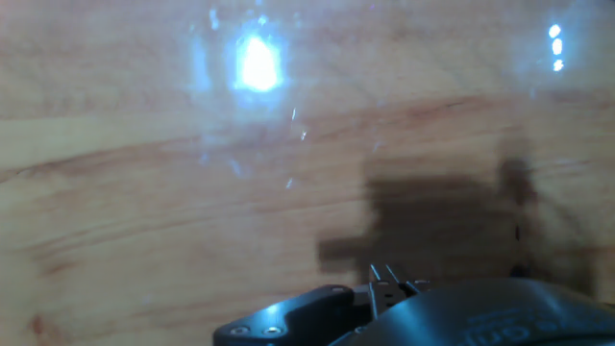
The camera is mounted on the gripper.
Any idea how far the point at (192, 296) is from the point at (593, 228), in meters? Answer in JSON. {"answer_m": 0.37}
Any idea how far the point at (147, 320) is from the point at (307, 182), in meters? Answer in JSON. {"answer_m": 0.19}
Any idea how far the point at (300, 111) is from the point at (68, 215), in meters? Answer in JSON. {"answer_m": 0.22}
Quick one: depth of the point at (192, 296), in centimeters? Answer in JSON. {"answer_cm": 40}
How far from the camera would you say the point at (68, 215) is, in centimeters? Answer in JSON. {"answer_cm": 38}
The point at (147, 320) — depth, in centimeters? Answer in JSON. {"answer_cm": 40}
